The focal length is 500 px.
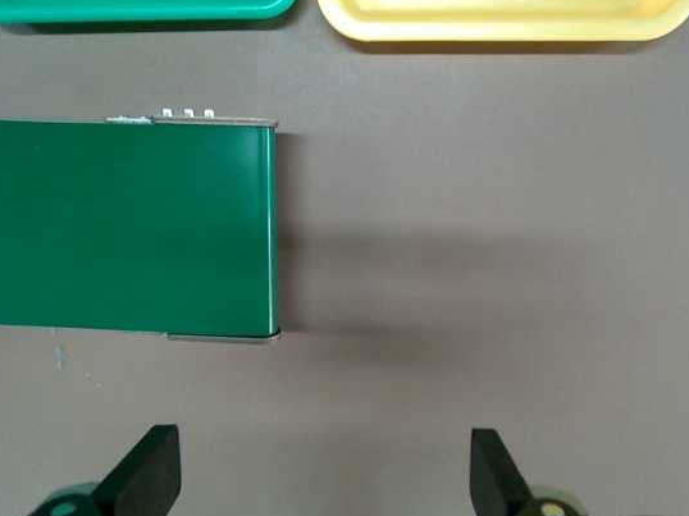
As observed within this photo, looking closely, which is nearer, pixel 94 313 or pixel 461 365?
pixel 94 313

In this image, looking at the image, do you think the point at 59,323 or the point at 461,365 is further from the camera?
the point at 461,365

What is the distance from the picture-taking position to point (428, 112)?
15.12 inches

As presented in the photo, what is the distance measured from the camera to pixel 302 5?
0.373m

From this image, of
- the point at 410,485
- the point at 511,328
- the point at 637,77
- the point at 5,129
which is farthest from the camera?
the point at 410,485

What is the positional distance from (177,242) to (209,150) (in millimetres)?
69

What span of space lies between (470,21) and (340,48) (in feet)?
0.322

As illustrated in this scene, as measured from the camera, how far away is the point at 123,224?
35.1 cm

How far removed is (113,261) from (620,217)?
15.42 inches

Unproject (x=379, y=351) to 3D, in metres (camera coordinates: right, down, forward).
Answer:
(0.031, 0.082, 0.436)

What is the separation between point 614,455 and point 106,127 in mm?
501

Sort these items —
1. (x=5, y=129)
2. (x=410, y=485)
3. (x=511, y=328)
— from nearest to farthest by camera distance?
(x=5, y=129), (x=511, y=328), (x=410, y=485)

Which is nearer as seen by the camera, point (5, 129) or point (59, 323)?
point (5, 129)

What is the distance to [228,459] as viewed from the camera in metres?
0.476

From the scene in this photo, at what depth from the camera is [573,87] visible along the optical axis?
371 millimetres

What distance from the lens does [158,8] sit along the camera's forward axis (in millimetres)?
358

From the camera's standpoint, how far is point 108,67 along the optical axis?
0.395 meters

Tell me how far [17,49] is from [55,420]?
33.1cm

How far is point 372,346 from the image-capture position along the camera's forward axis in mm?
436

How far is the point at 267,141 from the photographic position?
0.335 m

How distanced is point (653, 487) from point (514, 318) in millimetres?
221

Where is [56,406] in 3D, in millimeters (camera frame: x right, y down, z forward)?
(-273, 141, 476)

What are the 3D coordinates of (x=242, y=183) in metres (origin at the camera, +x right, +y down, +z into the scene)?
(-0.069, -0.051, 0.340)
